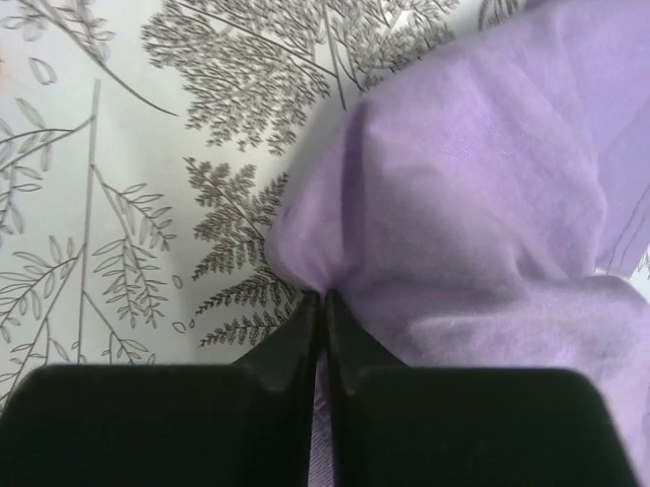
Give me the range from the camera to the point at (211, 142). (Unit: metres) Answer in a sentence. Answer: The estimated depth of the point at (211, 142) from the camera is 0.128 m.
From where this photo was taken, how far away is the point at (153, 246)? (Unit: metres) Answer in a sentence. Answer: The point at (153, 246) appears at a camera distance of 0.130 m.
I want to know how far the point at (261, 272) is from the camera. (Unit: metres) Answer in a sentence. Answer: The point at (261, 272) has a depth from the camera of 0.144 m.
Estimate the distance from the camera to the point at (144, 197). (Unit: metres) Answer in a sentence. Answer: Relative to the camera, the point at (144, 197) sits at a depth of 0.125 m.
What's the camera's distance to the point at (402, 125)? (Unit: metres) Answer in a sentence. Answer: The range from the camera to the point at (402, 125) is 0.120 m.
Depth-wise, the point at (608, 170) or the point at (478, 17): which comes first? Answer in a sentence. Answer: In the depth comparison of the point at (608, 170) and the point at (478, 17), the closer one is the point at (478, 17).
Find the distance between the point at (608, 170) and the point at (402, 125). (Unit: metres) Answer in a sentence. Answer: The segment joining the point at (608, 170) and the point at (402, 125) has a length of 0.117 m.
